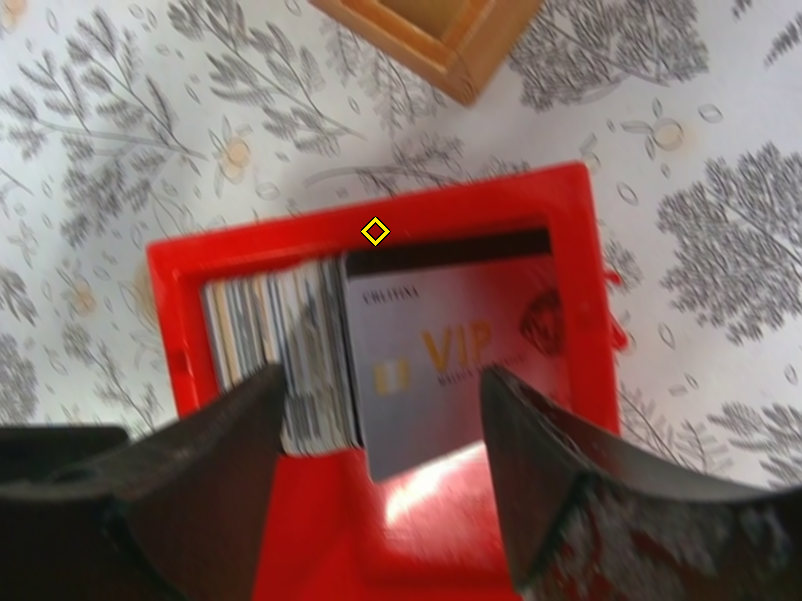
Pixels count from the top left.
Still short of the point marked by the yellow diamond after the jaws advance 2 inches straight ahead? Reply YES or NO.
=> NO
